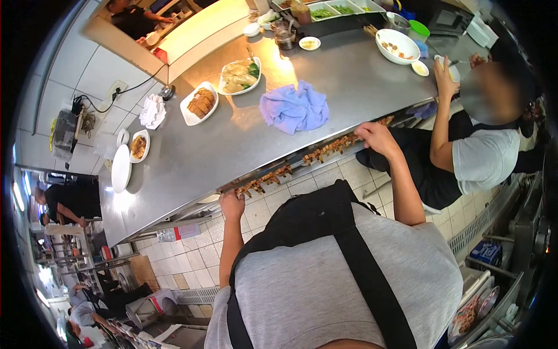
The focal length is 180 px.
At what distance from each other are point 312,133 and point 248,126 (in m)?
0.20

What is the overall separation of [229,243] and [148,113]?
2.113ft

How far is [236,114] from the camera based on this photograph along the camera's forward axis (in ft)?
1.78

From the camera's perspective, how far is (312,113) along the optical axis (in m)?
0.47

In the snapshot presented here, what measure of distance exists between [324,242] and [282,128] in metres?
0.36

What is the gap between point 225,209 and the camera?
0.55m

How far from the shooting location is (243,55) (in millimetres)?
559

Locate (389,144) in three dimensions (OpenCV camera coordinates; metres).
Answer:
(0.237, -0.090, 0.348)

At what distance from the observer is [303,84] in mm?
483

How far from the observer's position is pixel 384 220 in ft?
0.72

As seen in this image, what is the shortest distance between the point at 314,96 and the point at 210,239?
1.48 metres

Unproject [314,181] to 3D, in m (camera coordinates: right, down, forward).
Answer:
(0.213, -0.020, 1.280)

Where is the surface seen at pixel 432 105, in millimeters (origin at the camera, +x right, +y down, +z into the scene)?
(675, -359, 546)

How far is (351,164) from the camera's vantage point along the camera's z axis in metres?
1.23

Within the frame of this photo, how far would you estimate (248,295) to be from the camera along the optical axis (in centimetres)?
20.2

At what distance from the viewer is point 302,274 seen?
0.658 ft

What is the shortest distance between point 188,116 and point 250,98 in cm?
22.7

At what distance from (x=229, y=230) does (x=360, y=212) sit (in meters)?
0.38

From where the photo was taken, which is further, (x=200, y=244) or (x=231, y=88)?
(x=200, y=244)
